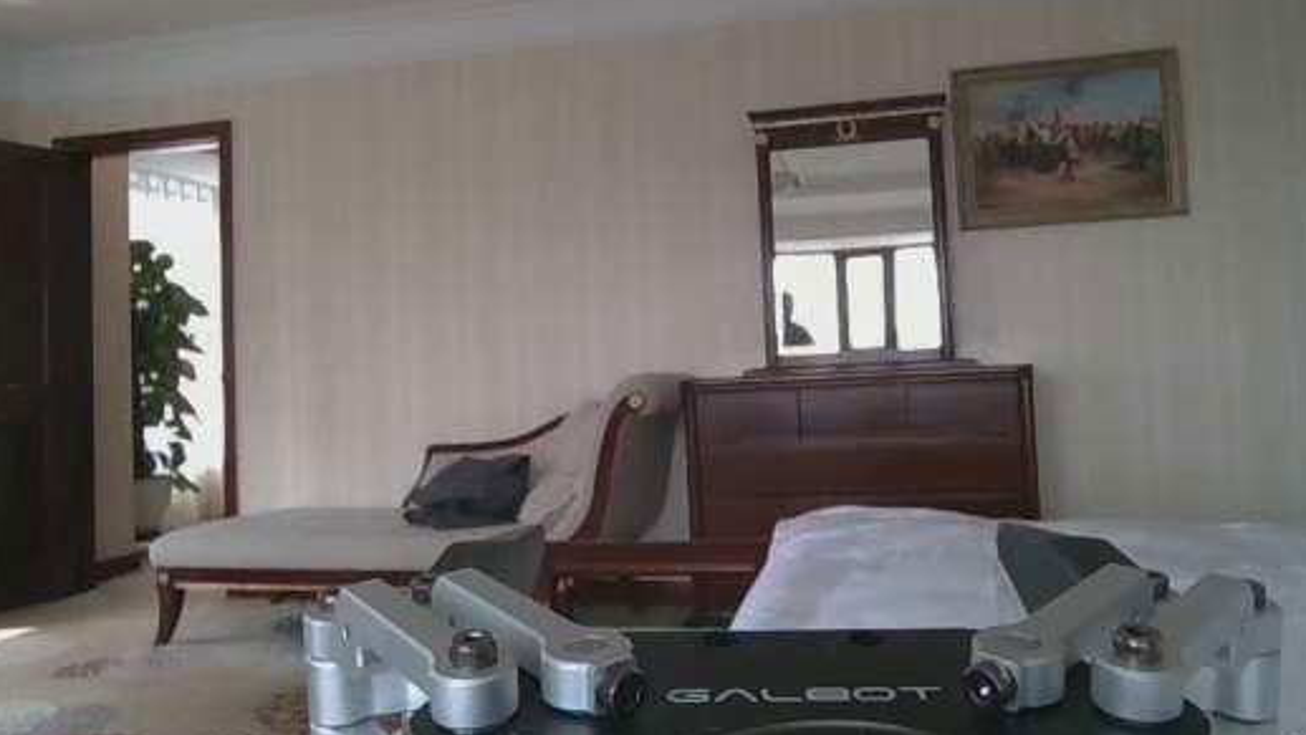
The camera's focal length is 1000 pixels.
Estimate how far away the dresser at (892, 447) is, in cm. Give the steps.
Actual size ~ 114.1 cm
Edge pixels: (689, 459), (1034, 439)
Apparent size = sqrt((1034 - 689)**2 + (459 - 439)**2) = 346 px
Depth = focal length * actual size / apparent size = 1000 * 114.1 / 346 = 329.8 cm
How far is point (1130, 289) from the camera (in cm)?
360.0
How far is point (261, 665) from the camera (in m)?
3.216
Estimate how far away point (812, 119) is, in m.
3.772
